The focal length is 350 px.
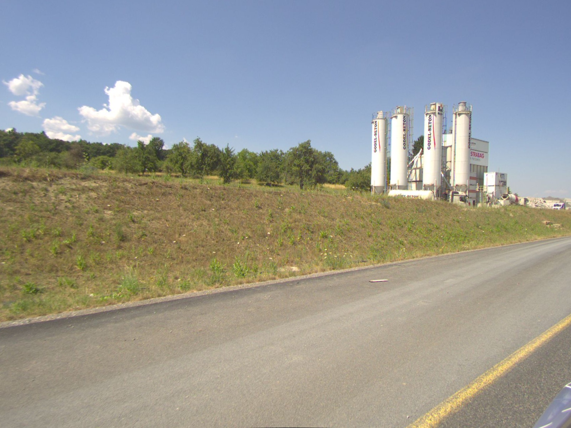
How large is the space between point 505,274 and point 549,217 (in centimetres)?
3762

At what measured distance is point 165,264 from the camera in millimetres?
8320

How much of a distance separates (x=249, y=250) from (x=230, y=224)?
165 centimetres

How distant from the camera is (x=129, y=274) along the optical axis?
8790 millimetres

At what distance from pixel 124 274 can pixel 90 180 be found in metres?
4.55

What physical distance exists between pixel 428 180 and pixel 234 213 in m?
52.5

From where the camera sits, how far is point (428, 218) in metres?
21.4

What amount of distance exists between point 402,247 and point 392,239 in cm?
175

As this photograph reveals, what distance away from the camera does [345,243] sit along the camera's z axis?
1433cm

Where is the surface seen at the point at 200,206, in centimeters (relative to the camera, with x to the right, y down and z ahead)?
(-312, -26, 1299)

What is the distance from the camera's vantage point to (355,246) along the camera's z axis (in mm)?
14534

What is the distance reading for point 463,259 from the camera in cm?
1144

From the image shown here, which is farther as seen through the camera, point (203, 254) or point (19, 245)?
point (203, 254)

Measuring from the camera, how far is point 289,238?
1334 centimetres

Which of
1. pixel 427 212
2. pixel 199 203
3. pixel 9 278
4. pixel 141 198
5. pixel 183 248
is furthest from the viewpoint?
pixel 427 212

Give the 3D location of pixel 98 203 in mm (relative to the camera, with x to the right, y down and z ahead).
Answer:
(-5746, -324, 11012)

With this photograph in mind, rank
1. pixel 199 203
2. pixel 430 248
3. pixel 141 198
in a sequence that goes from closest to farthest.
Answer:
1. pixel 141 198
2. pixel 199 203
3. pixel 430 248

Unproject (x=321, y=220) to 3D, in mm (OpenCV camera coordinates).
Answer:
(1581, 260, 15582)

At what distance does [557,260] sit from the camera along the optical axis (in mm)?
11052

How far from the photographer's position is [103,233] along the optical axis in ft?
32.4

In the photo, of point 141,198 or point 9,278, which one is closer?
point 9,278

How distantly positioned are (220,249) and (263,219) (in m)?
3.09

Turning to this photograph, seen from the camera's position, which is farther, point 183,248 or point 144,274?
point 183,248
